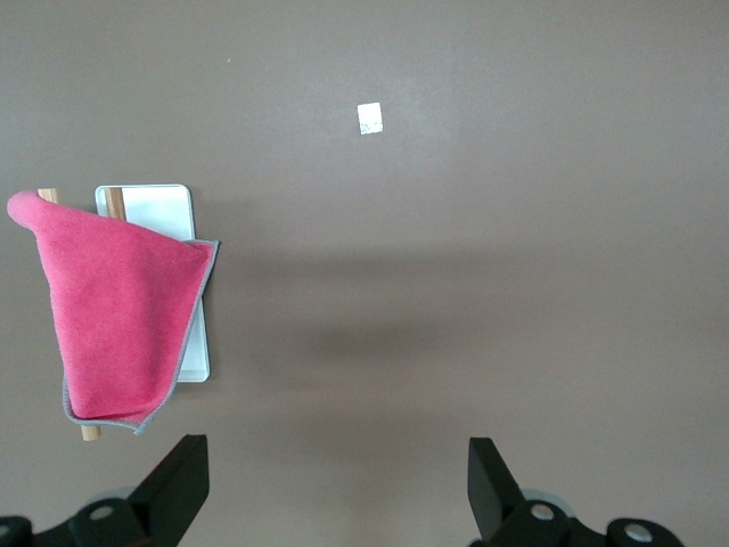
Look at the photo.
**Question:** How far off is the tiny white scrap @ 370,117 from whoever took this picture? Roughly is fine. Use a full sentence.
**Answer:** The range from the camera to the tiny white scrap @ 370,117 is 0.48 m.

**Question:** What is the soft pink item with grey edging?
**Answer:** A cloth

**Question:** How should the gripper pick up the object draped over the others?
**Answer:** Pinch a loose fold or corner and lift it slowly so that nothing underneath gets dragged along.

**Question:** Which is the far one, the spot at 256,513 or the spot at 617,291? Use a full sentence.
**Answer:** Of the spot at 256,513 and the spot at 617,291, the more remote from the camera is the spot at 256,513.

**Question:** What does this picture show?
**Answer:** A pink cloth lies draped over wooden sticks and a pale rectangular tray on a plain grey-brown surface, with a small white scrap farther away and two black gripper parts at the bottom edge.

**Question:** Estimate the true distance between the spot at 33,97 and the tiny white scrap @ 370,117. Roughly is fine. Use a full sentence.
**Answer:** The spot at 33,97 and the tiny white scrap @ 370,117 are 0.37 m apart.

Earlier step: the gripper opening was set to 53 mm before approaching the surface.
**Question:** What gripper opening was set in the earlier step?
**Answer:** The gripper opening was set to 53 mm.

